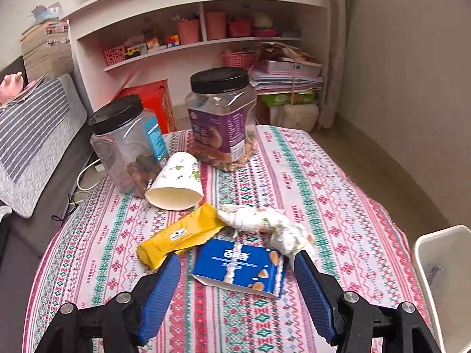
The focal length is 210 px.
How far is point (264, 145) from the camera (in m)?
0.42
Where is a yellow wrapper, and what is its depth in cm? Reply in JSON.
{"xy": [181, 237], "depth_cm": 27.4}
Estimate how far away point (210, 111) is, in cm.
29.1
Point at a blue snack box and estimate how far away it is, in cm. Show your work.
Pixel: (239, 273)
Endpoints: (195, 258), (284, 275)
Apparent size = √((284 − 195)² + (275 − 258)²) = 91 px
Physical size ≈ 10.8 cm
Depth = focal length × physical size ÷ apparent size = 210 × 10.8 ÷ 91 = 24.9 cm
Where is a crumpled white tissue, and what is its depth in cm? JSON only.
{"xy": [269, 225], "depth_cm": 26.5}
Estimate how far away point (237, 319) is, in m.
0.21
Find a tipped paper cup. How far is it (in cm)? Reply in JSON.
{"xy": [176, 185], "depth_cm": 28.5}
